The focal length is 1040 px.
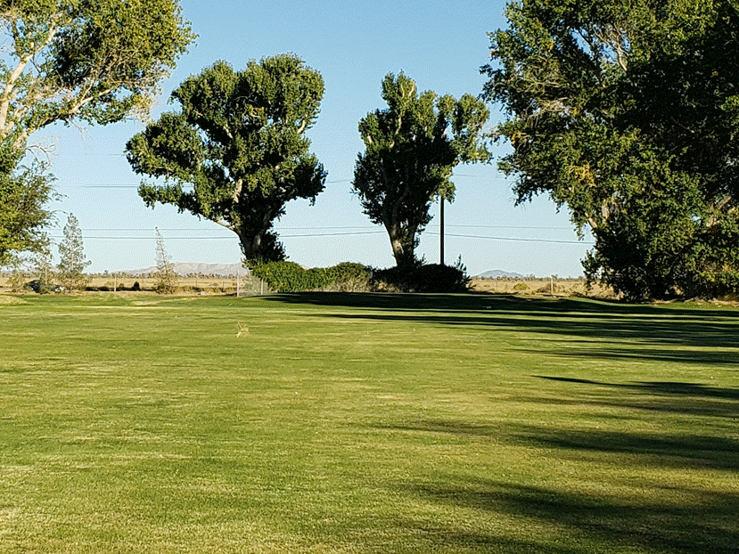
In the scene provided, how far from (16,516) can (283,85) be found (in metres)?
65.6

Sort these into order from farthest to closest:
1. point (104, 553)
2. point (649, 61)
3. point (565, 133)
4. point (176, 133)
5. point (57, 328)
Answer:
point (176, 133) → point (565, 133) → point (649, 61) → point (57, 328) → point (104, 553)

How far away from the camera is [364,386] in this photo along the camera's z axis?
12.9 meters

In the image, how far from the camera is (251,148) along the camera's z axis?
227ft

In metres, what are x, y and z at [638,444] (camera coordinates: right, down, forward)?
(2.23, 1.39, 8.64)

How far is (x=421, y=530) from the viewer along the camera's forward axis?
573 cm

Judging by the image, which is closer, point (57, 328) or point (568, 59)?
point (57, 328)

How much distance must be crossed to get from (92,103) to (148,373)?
114 ft

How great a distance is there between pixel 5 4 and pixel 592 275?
30.3m

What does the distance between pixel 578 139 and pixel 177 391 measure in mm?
42028

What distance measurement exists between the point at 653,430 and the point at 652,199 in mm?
40522

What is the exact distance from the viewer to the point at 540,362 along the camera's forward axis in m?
16.8

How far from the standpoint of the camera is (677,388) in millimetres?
12971

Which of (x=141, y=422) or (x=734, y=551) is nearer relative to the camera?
(x=734, y=551)

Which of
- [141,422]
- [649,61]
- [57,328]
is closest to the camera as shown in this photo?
[141,422]

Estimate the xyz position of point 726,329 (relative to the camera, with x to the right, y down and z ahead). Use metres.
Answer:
(9.51, 1.41, 27.64)

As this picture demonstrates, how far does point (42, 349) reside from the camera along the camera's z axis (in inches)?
740

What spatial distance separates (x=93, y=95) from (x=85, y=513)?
42.6 m

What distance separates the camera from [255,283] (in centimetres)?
6273

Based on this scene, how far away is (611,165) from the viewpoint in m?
49.9

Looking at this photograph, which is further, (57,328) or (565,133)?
(565,133)

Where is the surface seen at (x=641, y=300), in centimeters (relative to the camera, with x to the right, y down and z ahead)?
(1315, 114, 5019)

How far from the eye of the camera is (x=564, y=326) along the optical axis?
28.6 m
